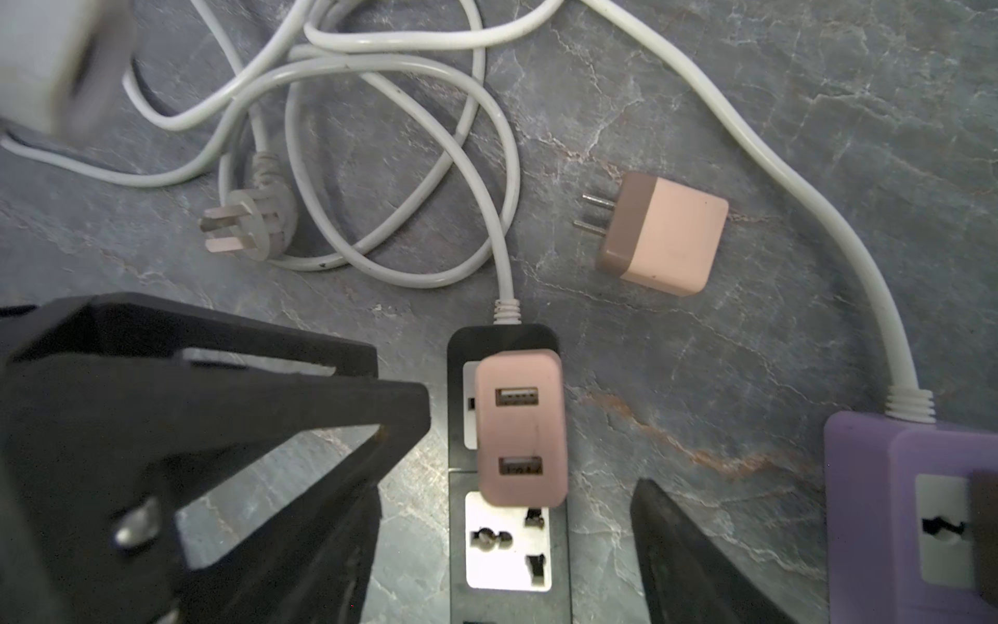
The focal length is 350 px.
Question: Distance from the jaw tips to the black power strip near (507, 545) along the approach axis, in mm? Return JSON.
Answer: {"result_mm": 23}

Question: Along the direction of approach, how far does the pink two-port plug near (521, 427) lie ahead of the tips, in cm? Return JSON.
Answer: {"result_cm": 1.4}

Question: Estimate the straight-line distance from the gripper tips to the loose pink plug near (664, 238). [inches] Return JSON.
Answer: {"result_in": 4.6}

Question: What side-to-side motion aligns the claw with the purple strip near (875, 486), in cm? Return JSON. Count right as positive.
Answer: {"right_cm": 13.9}

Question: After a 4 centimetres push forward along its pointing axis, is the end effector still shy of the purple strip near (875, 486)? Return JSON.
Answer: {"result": false}

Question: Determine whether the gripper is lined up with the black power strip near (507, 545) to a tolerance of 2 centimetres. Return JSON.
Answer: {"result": false}

